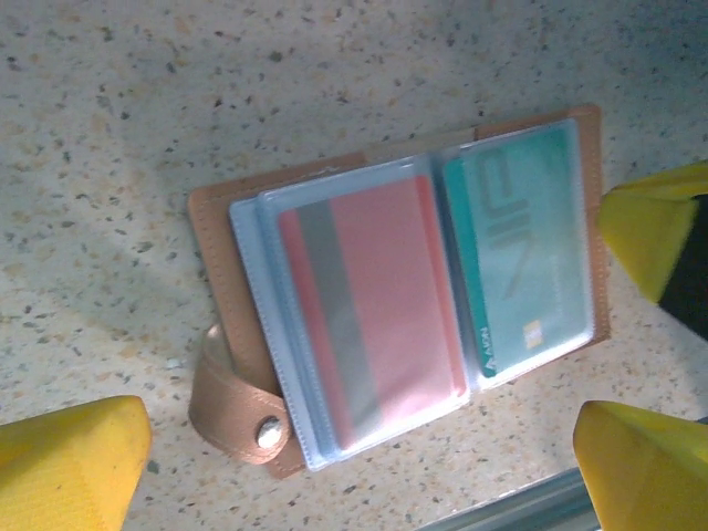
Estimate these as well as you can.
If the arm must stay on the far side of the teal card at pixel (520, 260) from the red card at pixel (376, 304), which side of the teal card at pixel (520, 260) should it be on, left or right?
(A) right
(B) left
(A) right
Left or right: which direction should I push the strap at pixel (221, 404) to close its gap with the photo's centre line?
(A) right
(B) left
(A) right
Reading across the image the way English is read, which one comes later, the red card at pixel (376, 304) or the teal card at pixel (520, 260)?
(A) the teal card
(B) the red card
(A) the teal card
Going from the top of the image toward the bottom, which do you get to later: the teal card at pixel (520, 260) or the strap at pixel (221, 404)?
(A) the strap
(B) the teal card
(A) the strap
